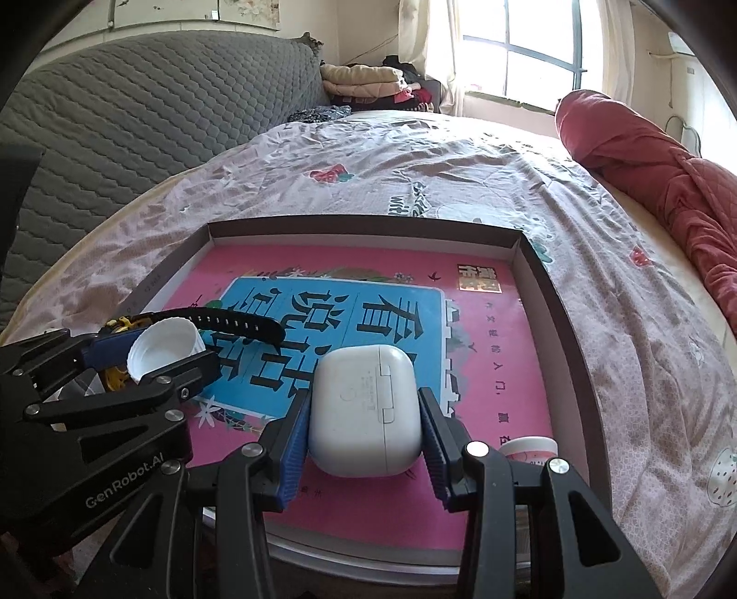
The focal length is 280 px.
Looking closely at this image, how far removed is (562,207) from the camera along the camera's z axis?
294 mm

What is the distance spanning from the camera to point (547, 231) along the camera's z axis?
0.27m

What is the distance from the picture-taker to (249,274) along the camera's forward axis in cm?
22.0

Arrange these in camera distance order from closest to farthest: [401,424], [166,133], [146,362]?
1. [401,424]
2. [146,362]
3. [166,133]

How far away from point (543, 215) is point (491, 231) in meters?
0.18

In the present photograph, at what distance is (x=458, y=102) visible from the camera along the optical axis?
1.83 meters

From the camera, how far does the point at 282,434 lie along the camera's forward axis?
0.08 m

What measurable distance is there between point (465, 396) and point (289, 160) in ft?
1.76

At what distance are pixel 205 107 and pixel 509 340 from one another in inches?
40.75

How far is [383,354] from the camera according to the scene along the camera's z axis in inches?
4.59

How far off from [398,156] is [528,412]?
0.47 metres

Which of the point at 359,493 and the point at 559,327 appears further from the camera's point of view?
the point at 559,327

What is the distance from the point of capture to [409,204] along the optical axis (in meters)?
0.32

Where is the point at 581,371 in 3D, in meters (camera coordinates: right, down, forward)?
(0.104, 0.023, 0.106)

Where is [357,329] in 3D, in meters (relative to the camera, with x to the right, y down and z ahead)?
(-0.005, 0.004, 0.170)

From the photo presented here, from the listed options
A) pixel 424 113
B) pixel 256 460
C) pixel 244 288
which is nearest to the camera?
pixel 256 460

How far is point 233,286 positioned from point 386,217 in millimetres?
136

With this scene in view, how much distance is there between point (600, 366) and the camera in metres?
0.13

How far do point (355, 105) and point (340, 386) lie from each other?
72.98 inches

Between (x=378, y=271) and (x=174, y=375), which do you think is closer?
(x=174, y=375)

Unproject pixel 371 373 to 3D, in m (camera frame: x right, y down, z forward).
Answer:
(0.002, 0.020, 0.110)

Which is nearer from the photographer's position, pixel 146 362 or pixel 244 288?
pixel 146 362

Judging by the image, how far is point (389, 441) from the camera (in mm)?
91
